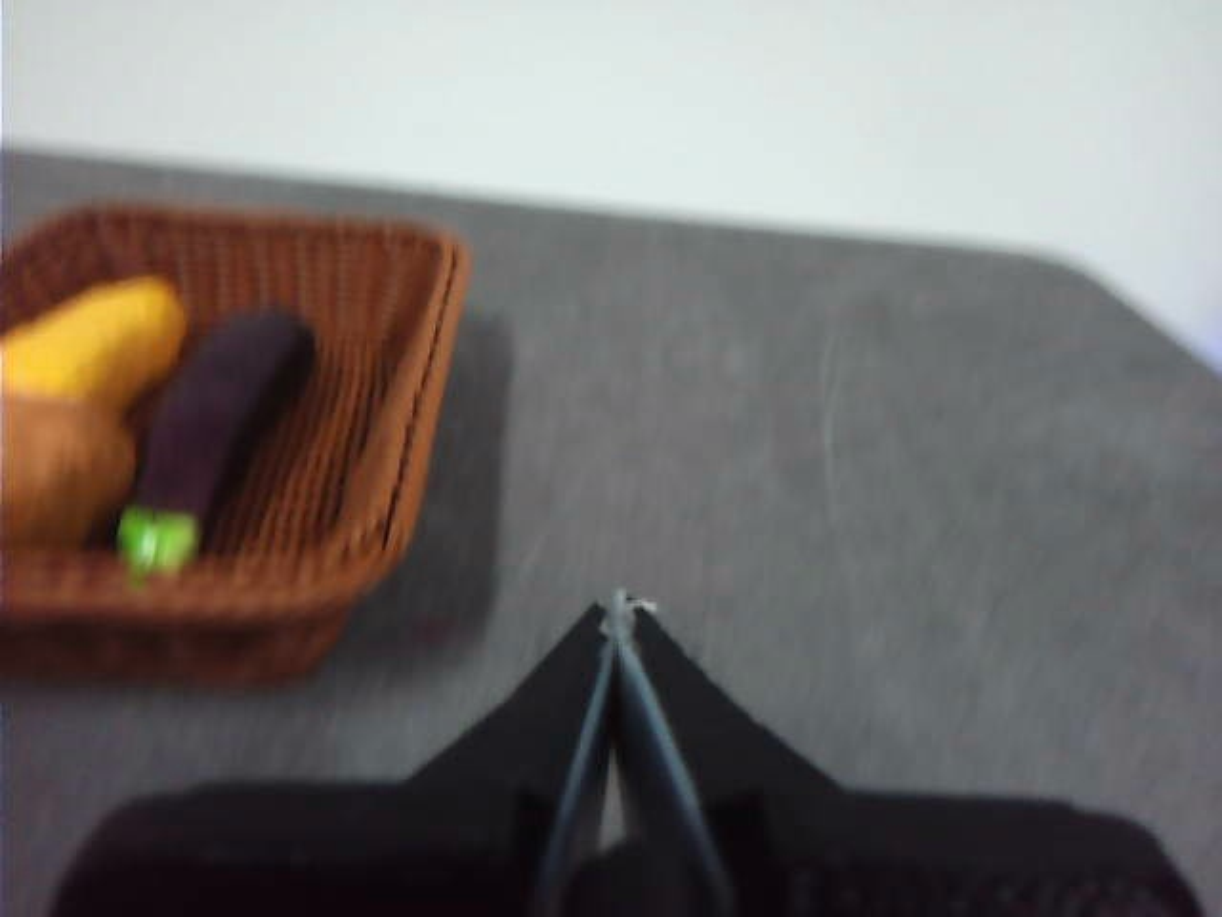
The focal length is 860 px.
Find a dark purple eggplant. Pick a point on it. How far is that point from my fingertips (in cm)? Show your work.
Where the fingertips would meet: pixel (625, 622), depth ≈ 13.4 cm
Dark purple eggplant: pixel (231, 390), depth ≈ 31.8 cm
Ahead = object depth − fingertip depth = 31.8 − 13.4 = 18.4 cm
Right of the fingertips ≈ -14.5 cm
Down from the fingertips ≈ -5.0 cm
Total distance = √(ahead² + right² + down²) = √(18.4² + (-14.5)² + (-5.0)²) = 24.0 cm
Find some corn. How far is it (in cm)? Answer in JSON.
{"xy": [107, 342], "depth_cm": 33.5}
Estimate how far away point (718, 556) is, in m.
0.34
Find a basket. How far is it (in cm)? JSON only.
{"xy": [316, 520], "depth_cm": 32.7}
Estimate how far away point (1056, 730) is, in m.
0.29
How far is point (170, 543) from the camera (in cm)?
26.2
